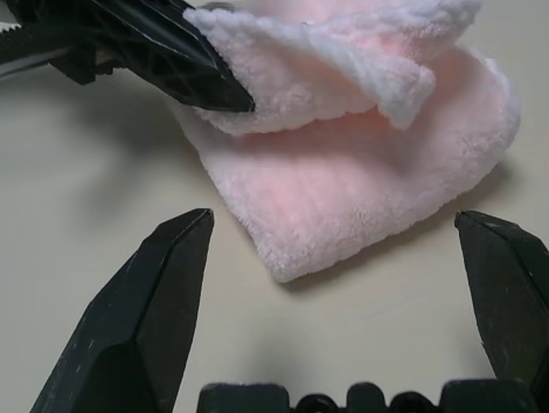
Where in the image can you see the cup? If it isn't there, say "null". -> null
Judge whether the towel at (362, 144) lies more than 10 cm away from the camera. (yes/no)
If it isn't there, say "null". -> Yes
